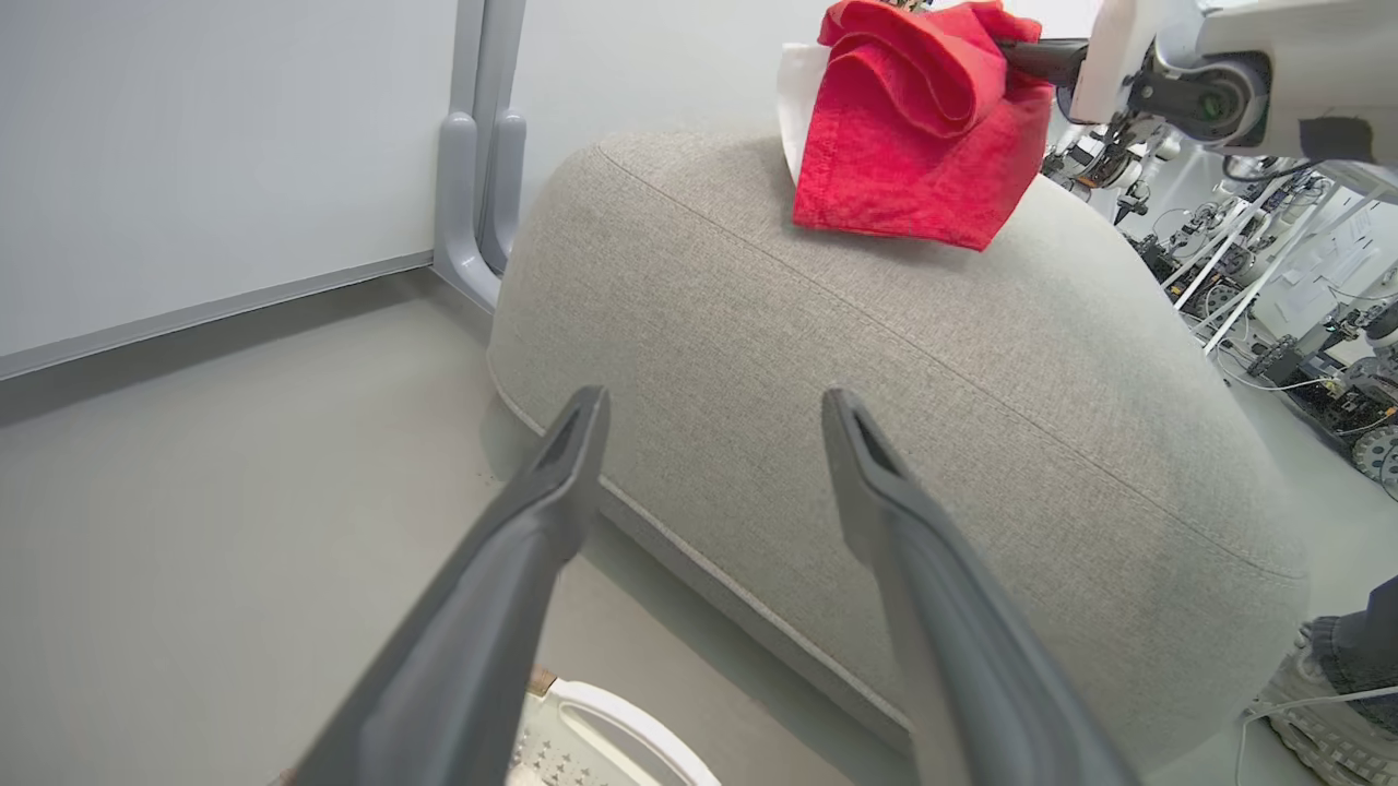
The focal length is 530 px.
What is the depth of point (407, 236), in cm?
57.7
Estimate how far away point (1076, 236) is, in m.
0.479
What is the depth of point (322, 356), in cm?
54.0
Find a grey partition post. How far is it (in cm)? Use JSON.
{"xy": [481, 164], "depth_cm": 60.0}
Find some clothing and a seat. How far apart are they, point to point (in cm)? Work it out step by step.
Clothing: at (907, 132), depth ≈ 29.5 cm
Seat: at (875, 383), depth ≈ 29.1 cm
Offset in the image plane ≈ 14.1 cm
Depth offset = 29.5 - 29.1 = 0.4 cm
Distance = √(offset in the image plane² + depth offset²) = √(14.1² + 0.4²) = 14.1 cm
